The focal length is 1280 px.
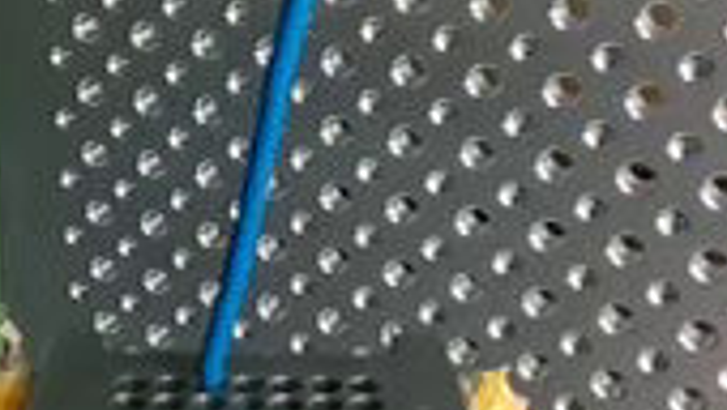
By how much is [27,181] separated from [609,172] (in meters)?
0.184

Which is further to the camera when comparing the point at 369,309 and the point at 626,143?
the point at 369,309

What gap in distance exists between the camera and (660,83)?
0.321m

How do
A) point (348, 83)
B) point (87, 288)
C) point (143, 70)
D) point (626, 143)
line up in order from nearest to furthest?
point (626, 143) < point (348, 83) < point (143, 70) < point (87, 288)

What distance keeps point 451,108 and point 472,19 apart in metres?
0.027

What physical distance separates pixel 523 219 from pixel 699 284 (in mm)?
46

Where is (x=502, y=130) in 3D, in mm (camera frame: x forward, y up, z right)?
(340, 19, 36)

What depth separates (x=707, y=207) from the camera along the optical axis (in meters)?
0.328

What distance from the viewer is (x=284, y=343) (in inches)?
15.46

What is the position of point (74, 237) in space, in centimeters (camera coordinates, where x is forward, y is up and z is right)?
(41.0, -1.0, -9.3)

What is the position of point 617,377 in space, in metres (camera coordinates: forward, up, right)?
(0.359, -0.047, 0.069)

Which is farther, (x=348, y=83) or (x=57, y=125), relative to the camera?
(x=57, y=125)

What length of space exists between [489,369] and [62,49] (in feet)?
0.517

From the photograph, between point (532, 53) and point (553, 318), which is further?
point (553, 318)

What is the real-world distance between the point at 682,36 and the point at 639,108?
0.022 meters

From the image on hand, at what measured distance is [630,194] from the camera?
33.5cm

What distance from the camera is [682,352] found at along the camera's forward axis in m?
0.346

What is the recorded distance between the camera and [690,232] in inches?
13.08

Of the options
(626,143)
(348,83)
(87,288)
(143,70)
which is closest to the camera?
(626,143)

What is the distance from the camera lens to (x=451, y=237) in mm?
358

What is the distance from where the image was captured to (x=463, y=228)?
35.7 centimetres

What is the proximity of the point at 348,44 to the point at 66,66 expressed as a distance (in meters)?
0.093

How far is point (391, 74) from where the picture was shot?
345mm
